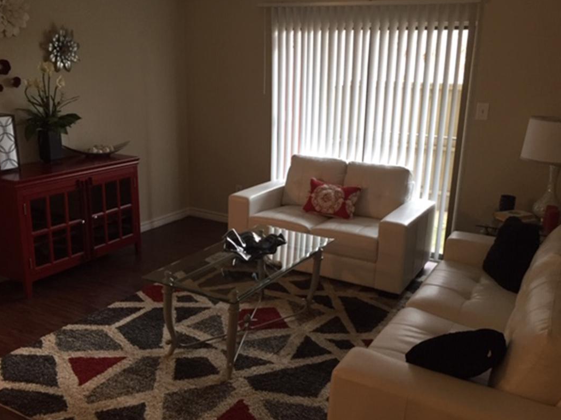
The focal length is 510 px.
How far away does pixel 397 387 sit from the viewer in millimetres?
1626

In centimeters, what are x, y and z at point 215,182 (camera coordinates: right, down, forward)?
(-68, -29, 539)

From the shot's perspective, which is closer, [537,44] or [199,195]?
[537,44]

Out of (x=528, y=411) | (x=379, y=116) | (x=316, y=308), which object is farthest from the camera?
(x=379, y=116)

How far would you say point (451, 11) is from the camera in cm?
382

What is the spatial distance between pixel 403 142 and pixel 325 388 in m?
2.39

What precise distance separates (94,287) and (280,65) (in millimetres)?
2517

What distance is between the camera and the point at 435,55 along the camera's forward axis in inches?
156

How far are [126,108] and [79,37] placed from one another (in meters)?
0.74

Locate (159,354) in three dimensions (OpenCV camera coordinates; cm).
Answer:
(-66, 79, 282)

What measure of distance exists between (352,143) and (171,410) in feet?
9.43

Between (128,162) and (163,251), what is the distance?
84cm

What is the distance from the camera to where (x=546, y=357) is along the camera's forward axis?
1.49 metres

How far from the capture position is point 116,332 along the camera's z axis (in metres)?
3.04

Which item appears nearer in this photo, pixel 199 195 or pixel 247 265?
pixel 247 265

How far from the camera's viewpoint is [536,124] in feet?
10.9

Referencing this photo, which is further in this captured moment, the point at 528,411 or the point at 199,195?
the point at 199,195

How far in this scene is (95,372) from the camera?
2.64 m

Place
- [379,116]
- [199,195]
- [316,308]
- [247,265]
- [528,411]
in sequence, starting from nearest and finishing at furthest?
[528,411], [247,265], [316,308], [379,116], [199,195]

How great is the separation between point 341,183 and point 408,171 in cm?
56

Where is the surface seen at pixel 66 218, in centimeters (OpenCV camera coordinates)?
(-152, 6, 367)

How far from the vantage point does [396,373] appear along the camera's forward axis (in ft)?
5.52

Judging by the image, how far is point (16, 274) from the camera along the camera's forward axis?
3503 millimetres
